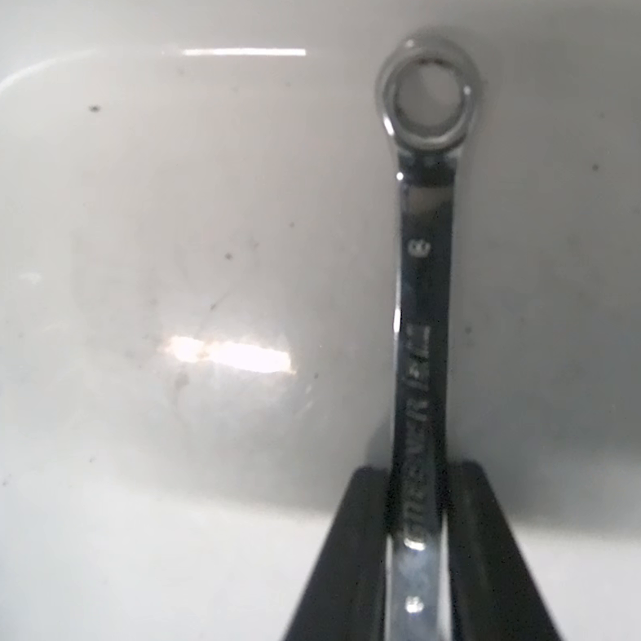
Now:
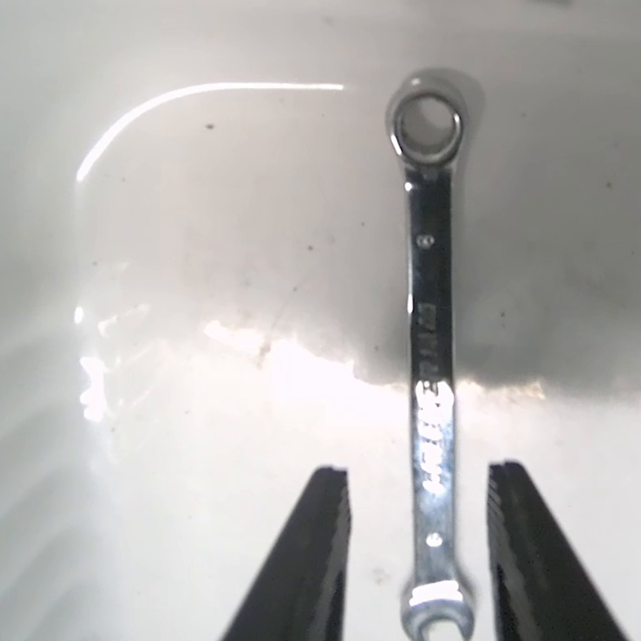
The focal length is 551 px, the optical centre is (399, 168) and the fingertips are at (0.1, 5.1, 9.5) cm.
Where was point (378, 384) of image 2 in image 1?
[317, 418]
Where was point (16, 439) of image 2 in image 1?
out of view
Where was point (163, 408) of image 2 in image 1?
[62, 456]
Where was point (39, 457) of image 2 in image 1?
out of view
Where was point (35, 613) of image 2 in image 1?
out of view
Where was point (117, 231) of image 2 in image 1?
out of view
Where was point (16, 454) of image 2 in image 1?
out of view
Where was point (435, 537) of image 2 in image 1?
[415, 602]
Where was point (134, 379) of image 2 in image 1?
[24, 423]
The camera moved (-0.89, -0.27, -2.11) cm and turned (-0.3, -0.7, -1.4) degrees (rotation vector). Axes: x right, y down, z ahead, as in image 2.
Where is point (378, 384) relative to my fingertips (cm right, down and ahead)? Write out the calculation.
In image 1: (317, 418)
Lens distortion: small
Corrected for the turn = (317, 418) rotated by (0.3, 0.7, 1.4) degrees = (318, 412)
Shift in x = 318 − 378 = -60 px
Pixels from centre = 318 − 399 = -81 px
Depth = (focal length × move right − pixels from centre × move ahead) ÷ shift = (551 × (-0.89) − (-81) × (-2.11)) ÷ (-60) = (-490.39 − 170.91) ÷ (-60) = -661.3 ÷ (-60) = 11.0 cm
Right of the camera ≈ -0.4 cm
Down from the camera ≈ 4.0 cm
From the fingertips = (right, down, depth) − fingertips = (-0.4, 4.0, 11.0) − (0.1, 5.1, 9.5) = (-0.5, -1.1, 1.5) cm
Would closing now pinch that exact spot? no
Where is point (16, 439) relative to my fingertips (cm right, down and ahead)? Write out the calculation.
In image 1: out of view, so can't triangulate
Depth ≈ 11.4 cm
Right of the camera ≈ -8.0 cm
Down from the camera ≈ 5.2 cm
From the fingertips = (right, down, depth) − fingertips = (-8.0, 5.2, 11.4) − (0.1, 5.1, 9.5) = (-8.1, 0.1, 1.9) cm
Would closing now pinch that exact spot? no
